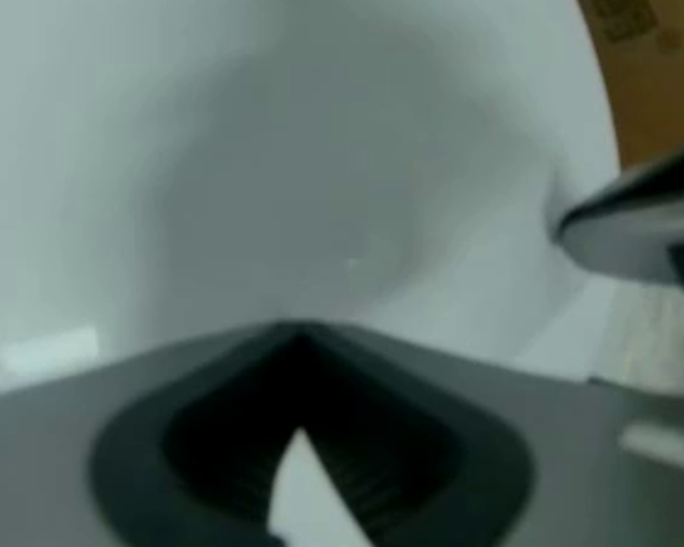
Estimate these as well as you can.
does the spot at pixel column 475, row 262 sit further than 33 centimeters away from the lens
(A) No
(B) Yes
A
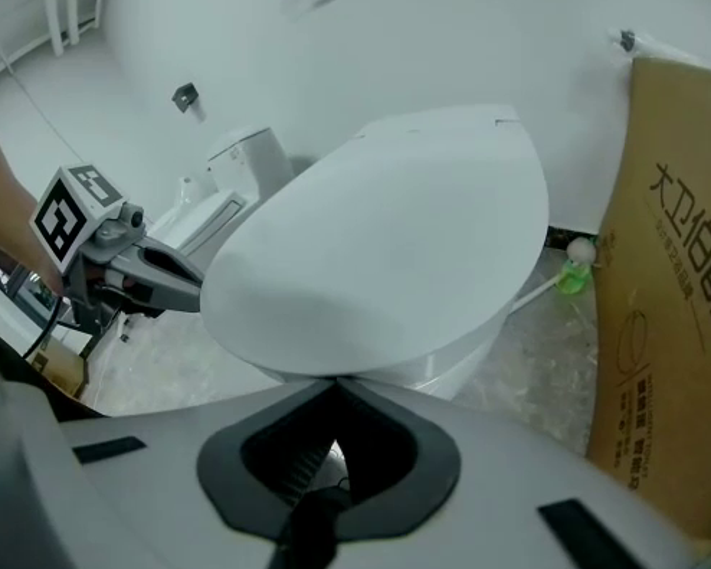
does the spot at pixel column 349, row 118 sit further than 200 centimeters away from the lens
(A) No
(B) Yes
A
